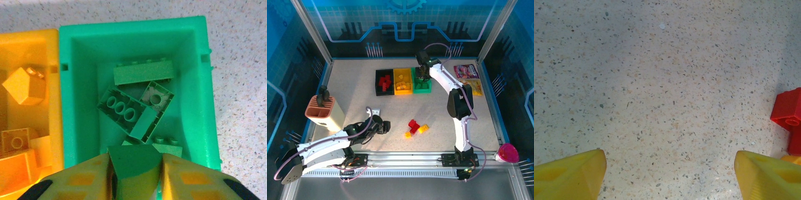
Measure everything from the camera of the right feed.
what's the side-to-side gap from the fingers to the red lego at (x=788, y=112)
Right by 13.3 cm.

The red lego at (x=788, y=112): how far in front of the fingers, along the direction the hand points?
About 9.0 cm.

